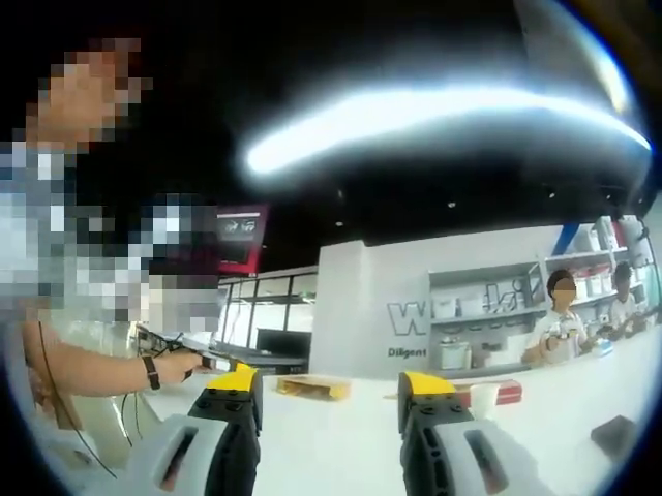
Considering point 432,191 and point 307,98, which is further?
point 432,191

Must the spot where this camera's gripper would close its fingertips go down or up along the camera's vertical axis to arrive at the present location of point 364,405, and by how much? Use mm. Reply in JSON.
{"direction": "down", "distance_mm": 321}

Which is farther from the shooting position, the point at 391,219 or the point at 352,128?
the point at 391,219

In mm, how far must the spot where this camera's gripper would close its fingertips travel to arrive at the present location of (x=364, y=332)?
2930

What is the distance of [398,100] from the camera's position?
143.2 centimetres

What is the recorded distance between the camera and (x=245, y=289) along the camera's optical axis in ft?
16.492

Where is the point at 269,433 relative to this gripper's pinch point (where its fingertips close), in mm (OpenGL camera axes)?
(-115, -222, -156)

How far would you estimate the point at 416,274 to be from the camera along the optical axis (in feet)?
9.558

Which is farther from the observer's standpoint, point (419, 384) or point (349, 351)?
point (349, 351)

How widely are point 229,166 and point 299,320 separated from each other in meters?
3.018

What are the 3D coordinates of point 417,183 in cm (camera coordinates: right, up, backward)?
(108.6, 107.6, -251.0)

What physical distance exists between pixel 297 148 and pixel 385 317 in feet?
7.630

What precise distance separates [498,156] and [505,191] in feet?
2.185

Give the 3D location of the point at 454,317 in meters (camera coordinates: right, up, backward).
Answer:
(1.333, -0.538, -2.096)

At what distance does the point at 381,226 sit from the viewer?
3350mm

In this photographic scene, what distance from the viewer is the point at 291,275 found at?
4699 millimetres

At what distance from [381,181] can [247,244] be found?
2.150 m

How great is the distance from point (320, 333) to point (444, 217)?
8.321 feet

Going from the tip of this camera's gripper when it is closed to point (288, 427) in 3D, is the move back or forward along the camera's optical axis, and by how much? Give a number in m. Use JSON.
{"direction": "forward", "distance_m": 0.200}

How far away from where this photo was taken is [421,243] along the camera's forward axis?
3.043 metres

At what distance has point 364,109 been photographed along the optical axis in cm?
155.5

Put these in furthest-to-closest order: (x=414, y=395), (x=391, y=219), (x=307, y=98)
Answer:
1. (x=391, y=219)
2. (x=307, y=98)
3. (x=414, y=395)

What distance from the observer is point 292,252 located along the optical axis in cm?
416.5

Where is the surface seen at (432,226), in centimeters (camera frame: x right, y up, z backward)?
(155.8, 63.8, -311.7)

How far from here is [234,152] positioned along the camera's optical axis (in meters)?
2.000

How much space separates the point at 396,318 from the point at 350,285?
0.849m

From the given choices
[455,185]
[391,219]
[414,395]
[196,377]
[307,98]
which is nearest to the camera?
[414,395]
